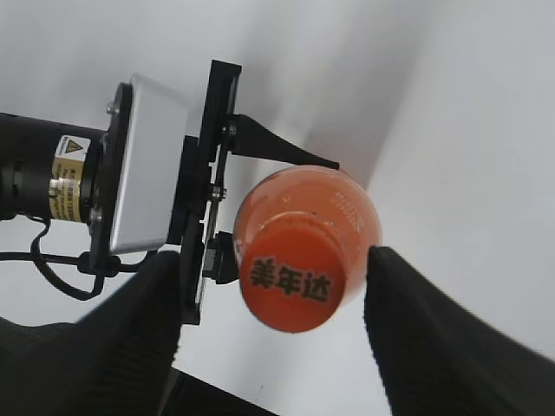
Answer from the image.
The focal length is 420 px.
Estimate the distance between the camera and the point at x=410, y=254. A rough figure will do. 34 cm.
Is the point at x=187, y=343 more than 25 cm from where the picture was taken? Yes.
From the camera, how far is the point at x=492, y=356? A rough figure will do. 7 cm.
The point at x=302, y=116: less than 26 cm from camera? No.
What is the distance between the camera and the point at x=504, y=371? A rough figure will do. 7 cm.
